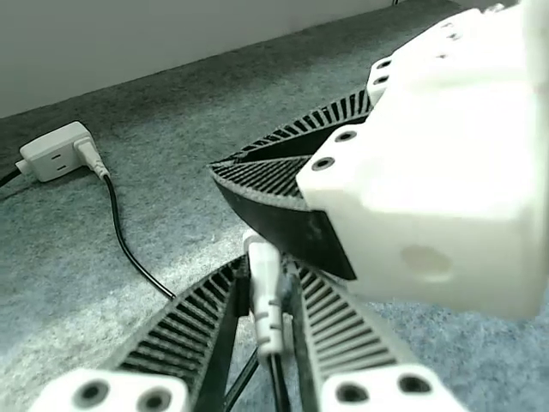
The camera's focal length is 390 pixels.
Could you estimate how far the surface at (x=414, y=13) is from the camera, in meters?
Roughly 0.675 m from the viewpoint.

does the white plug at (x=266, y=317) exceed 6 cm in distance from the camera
yes

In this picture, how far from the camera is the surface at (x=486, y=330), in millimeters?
210 mm.

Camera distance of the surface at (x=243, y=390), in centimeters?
Approximately 18.8 cm.

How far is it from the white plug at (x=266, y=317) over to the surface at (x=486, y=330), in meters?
It's about 0.154 m.

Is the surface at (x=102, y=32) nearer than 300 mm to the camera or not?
no

